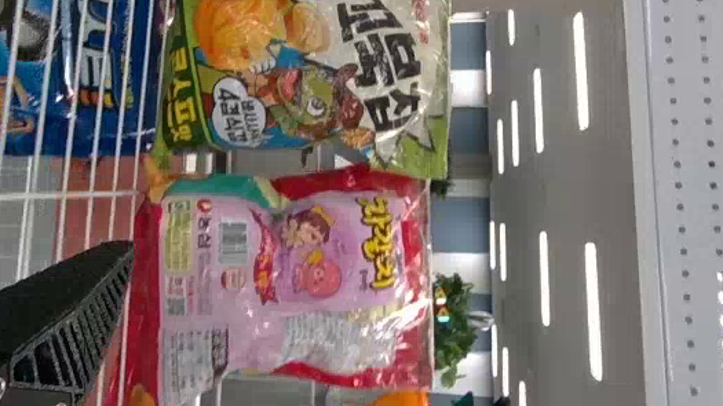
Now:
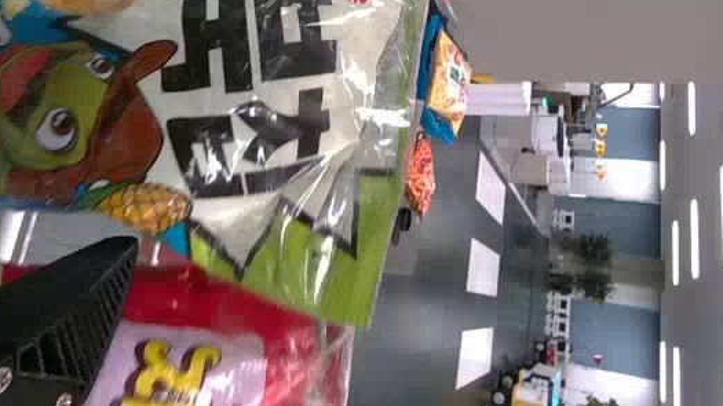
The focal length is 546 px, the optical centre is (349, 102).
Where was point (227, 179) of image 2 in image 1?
[387, 123]
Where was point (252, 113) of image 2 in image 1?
[395, 94]
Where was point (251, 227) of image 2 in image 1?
[395, 146]
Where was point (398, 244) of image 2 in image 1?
[304, 163]
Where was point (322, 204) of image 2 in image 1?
[419, 133]
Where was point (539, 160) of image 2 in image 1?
hidden
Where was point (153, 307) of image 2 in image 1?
[350, 186]
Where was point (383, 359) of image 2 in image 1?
hidden
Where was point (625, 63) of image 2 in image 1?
out of view
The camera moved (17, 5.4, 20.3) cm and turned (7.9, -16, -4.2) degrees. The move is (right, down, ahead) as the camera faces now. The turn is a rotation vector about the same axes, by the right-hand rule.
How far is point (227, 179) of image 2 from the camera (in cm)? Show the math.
In image 1: (387, 123)
Lens distortion: small
Without the rotation = (387, 123) rotated by (-7.9, 16, 4.2) degrees = (545, 212)
Parallax in x = 545 - 227 = 318 px
Pixels from centre = 545 - 349 = 196 px
Depth = (focal length * move right - pixels from centre * move ahead) / parallax = (546 * 17 - 196 * 20.3) / 318 = (9282 - 3978.8) / 318 = 5303.2 / 318 = 16.7 cm
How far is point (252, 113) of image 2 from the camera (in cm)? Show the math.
In image 1: (395, 94)
Lens distortion: small
Without the rotation = (395, 94) rotated by (-7.9, 16, 4.2) degrees = (555, 182)
Parallax in x = 555 - 252 = 303 px
Pixels from centre = 555 - 349 = 206 px
Depth = (focal length * move right - pixels from centre * move ahead) / parallax = (546 * 17 - 206 * 20.3) / 303 = (9282 - 4181.8) / 303 = 5100.2 / 303 = 16.8 cm
